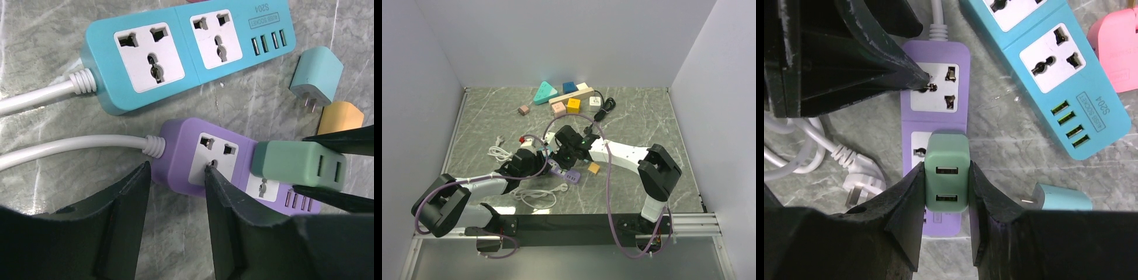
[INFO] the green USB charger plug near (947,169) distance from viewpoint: 5 inches.
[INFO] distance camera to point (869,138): 8 inches.
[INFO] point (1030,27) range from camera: 6 inches.
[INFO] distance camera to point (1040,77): 6 inches.
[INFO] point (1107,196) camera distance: 9 inches.
